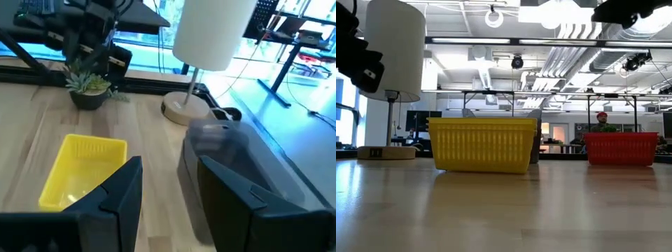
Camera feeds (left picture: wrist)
can u tell if the grey basket @ (238, 161) is left or right of gripper
Answer in a sentence.
To bring the tool in line with the grey basket @ (238, 161), nudge it right.

Going 400 mm along the direction the fingers point: short of the grey basket @ (238, 161) still?
Nope.

Tell me the end-effector-frame translation to the yellow basket @ (84, 171). Answer in millimetres. Answer in a sentence.
In the end effector's own frame, reaching the yellow basket @ (84, 171) takes a move of 139 mm to the left, 183 mm down and 290 mm forward.

